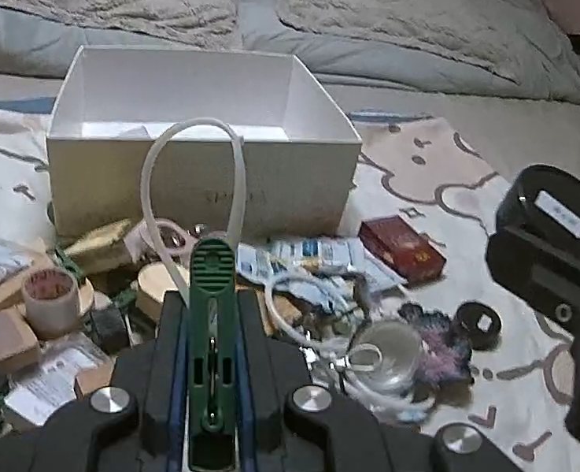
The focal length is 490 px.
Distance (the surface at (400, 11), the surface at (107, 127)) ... 31.5 inches
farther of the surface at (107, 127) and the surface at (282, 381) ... The surface at (107, 127)
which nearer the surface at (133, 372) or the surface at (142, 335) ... The surface at (133, 372)
